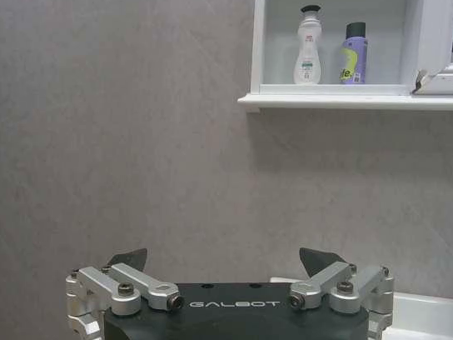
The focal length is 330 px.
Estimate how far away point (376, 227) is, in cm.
66.5
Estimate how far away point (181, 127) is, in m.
0.75
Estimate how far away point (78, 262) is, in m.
0.85
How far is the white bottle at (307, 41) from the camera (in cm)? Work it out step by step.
Physical size ≈ 14.1 cm
Edge pixels: (307, 6), (307, 83)
Apparent size = 83 - 6 = 77 px
Depth = focal length · physical size / apparent size = 330 · 14.1 / 77 = 60.4 cm
